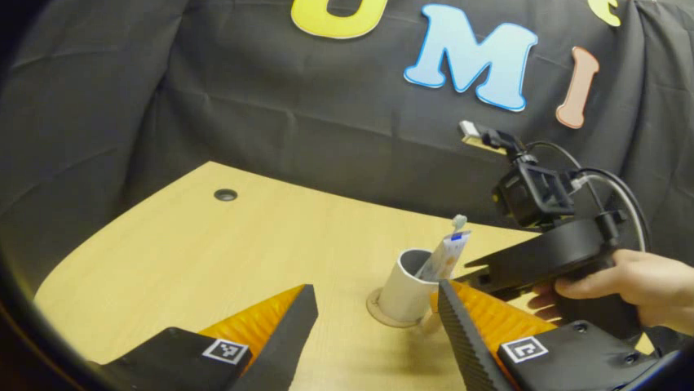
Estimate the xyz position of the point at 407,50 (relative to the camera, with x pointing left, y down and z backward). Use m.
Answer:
(-0.183, -0.527, -0.700)

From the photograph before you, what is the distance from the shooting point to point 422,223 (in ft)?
2.290

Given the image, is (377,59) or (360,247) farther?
(377,59)

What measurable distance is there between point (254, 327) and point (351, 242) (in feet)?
1.499

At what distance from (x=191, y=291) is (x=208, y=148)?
738 millimetres

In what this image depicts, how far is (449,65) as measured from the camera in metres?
0.692

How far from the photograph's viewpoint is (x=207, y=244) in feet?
1.409

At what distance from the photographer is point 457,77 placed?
0.702 m

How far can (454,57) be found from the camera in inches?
26.62

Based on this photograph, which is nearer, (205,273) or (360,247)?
(205,273)

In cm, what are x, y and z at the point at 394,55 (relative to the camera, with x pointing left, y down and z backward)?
(-14.1, -50.3, -71.2)

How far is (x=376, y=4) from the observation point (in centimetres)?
63.3

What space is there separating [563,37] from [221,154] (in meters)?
1.432

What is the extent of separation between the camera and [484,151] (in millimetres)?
791

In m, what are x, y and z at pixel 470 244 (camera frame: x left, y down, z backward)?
(-0.317, 0.153, -0.619)

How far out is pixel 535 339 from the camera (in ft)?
0.200

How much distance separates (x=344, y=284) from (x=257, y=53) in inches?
32.66

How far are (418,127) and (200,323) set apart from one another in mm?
817

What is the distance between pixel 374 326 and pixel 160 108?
1123mm

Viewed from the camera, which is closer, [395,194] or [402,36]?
[402,36]

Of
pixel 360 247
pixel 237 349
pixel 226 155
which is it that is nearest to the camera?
pixel 237 349

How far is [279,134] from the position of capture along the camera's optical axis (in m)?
0.849

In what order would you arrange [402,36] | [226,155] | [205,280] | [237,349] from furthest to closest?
[226,155] > [402,36] > [205,280] > [237,349]
